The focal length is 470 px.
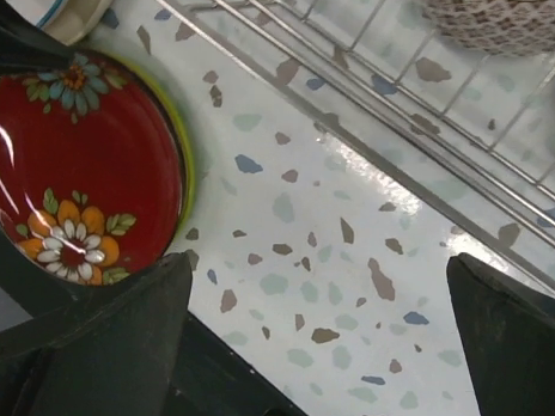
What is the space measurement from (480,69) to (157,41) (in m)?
0.202

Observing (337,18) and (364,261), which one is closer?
(337,18)

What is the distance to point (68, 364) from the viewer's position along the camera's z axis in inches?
3.28

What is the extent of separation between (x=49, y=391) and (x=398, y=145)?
23.3cm

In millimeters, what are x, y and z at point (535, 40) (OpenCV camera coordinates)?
(111, -73, 192)

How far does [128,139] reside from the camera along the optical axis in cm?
31.5

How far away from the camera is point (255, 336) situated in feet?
1.142

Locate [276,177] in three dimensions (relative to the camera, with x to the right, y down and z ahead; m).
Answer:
(0.000, -0.020, 0.308)

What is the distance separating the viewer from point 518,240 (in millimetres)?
263

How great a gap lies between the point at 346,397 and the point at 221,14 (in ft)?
0.891

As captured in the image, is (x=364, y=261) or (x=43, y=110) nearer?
(x=364, y=261)

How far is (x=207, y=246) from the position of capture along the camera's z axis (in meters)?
0.342

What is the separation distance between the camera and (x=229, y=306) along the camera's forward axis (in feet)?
1.147

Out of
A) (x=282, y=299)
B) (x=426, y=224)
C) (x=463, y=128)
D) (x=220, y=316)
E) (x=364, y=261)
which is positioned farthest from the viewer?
(x=220, y=316)

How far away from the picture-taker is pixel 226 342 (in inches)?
14.14

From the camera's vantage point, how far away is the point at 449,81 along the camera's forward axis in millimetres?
254

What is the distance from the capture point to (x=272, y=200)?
31.3 centimetres

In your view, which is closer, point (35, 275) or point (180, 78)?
point (180, 78)

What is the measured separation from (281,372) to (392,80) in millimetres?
221

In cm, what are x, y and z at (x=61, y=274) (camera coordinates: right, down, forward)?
(-15.3, 4.7, 34.9)

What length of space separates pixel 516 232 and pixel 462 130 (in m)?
0.068

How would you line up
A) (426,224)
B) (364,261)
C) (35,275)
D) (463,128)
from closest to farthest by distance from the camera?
(463,128), (426,224), (364,261), (35,275)

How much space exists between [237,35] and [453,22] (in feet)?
0.455
